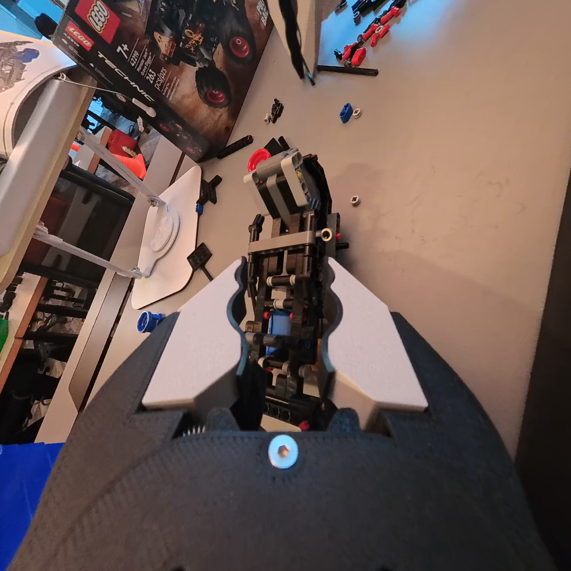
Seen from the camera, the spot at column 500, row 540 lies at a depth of 4cm.
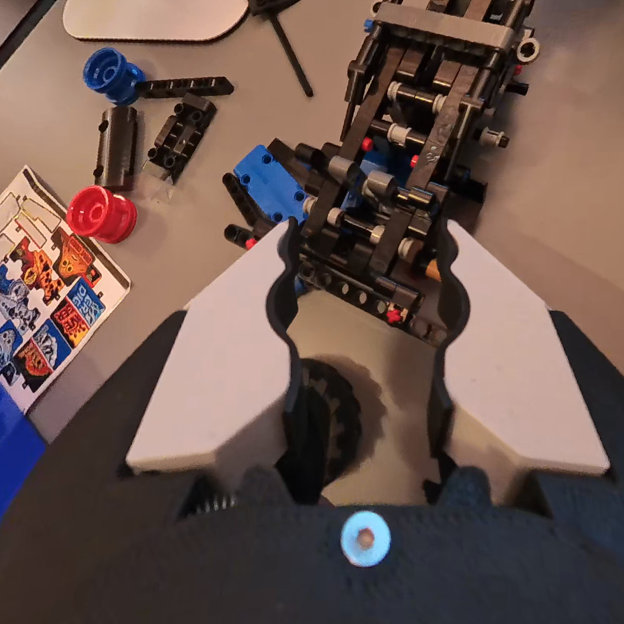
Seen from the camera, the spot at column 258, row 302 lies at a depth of 10cm.
